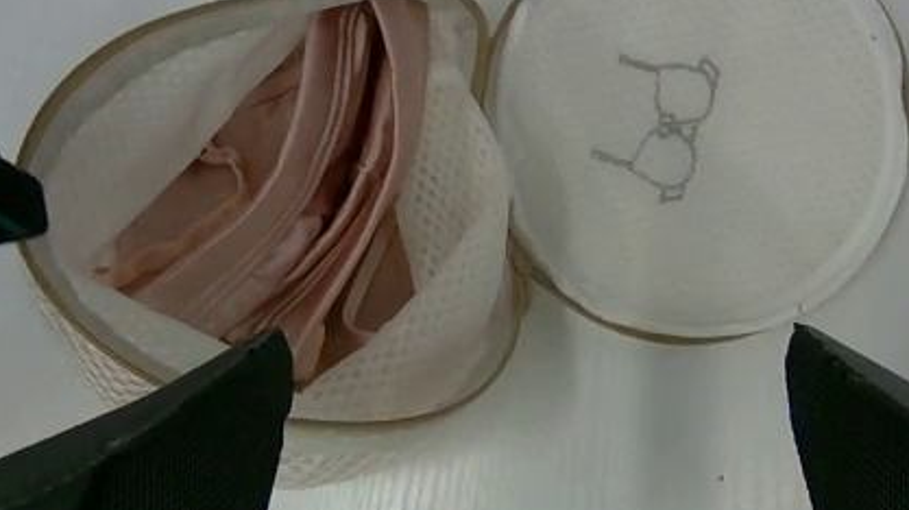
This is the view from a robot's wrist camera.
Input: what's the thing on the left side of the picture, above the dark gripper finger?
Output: an open white mesh laundry bag
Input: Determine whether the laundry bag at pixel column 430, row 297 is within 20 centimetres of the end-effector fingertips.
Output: yes
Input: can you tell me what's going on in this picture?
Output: an open white mesh bag with pinkish satiny fabric inside sits on a white surface, with its round lid flipped open beside it and dark gripper parts at the edges.
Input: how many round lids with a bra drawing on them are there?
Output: there's just one.
